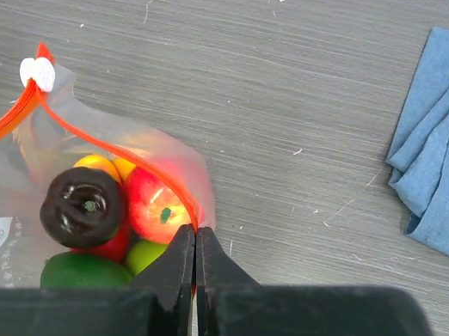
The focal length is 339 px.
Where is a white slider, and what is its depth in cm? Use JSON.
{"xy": [35, 72], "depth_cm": 15.7}
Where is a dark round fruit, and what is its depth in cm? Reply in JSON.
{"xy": [84, 206], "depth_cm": 24.7}
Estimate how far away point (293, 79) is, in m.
0.414
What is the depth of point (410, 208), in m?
0.361
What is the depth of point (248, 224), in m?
0.377
